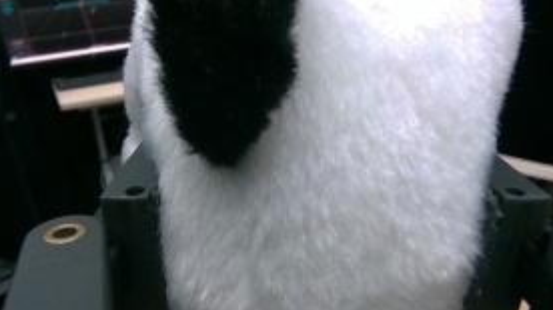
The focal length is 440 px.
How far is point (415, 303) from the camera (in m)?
0.07
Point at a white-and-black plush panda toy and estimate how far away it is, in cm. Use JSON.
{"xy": [321, 61], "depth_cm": 6.7}
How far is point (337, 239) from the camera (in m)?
0.07
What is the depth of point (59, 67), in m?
1.70
